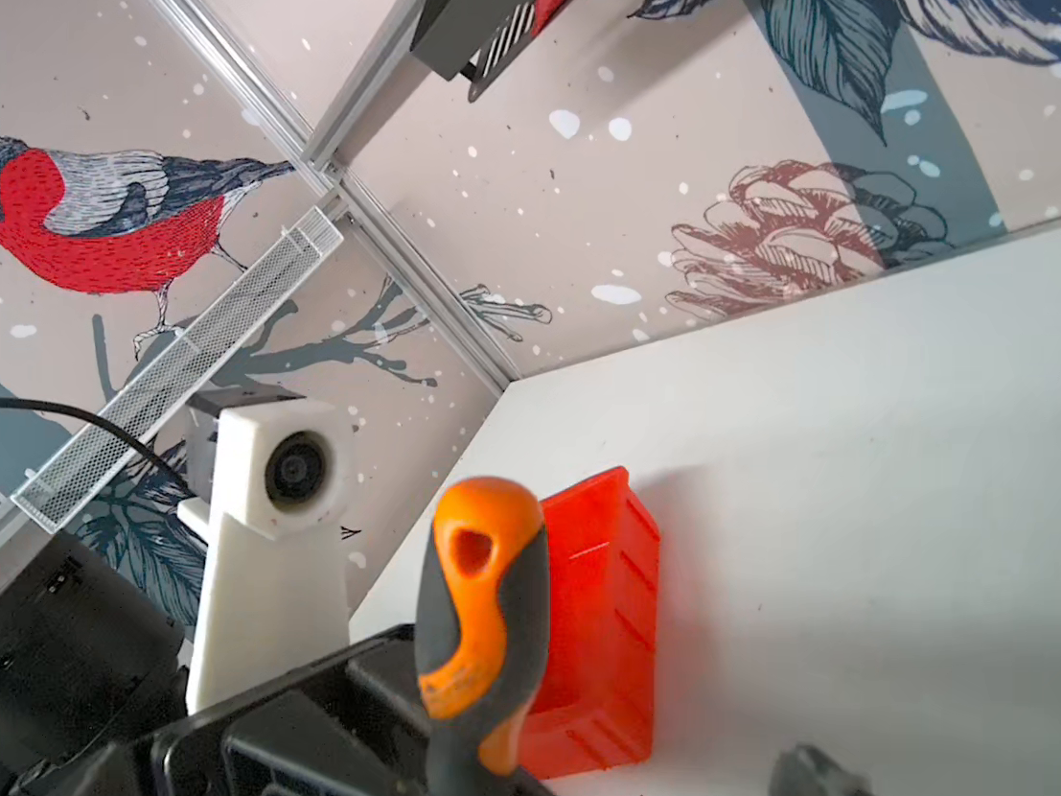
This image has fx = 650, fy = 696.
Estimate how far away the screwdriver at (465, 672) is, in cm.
11.9
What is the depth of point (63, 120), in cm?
77.0
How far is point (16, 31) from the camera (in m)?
0.757
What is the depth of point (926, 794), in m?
0.273
